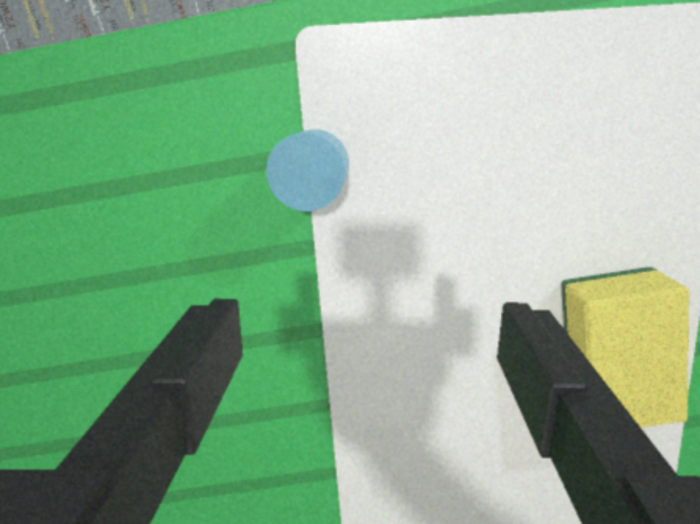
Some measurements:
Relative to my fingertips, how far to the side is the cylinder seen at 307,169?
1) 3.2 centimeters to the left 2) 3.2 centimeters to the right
1
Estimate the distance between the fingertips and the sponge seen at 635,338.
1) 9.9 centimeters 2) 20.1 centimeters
2
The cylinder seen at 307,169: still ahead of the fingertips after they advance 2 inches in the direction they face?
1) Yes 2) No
1
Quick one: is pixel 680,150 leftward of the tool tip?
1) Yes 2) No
2
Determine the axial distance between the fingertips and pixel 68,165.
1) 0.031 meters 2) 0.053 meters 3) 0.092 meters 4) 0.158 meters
4
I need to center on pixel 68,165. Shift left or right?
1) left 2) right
1
